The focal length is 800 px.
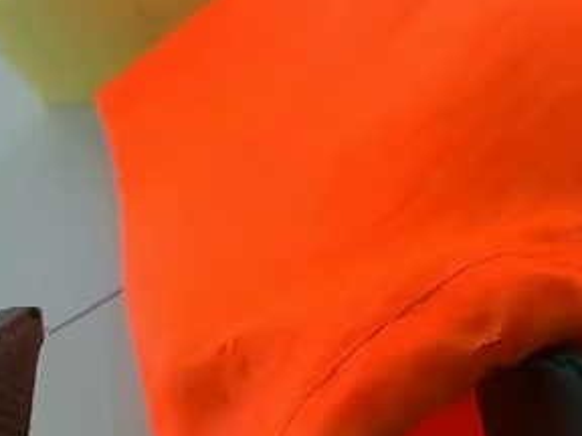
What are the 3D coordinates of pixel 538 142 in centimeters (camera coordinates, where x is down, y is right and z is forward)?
(-1.0, 3.3, 11.6)

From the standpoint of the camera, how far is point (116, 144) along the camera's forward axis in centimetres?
22.7

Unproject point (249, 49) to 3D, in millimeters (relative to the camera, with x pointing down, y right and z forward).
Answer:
(-44, -11, 213)

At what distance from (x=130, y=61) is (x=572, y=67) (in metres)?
0.190

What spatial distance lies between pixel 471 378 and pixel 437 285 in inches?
0.45

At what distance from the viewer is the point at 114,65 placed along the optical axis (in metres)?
0.282

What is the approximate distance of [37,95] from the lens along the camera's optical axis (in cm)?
32.4

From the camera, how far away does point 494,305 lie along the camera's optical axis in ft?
0.259

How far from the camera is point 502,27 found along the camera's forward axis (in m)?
0.131

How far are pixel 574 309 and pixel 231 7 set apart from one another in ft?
0.593

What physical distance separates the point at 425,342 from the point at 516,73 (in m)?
0.057

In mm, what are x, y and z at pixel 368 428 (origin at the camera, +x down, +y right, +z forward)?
(21, 7, 78)

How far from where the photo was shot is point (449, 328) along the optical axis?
79 mm

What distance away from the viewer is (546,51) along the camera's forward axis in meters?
0.121

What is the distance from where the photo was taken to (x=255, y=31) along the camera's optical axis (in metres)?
0.218

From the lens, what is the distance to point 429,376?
0.078m
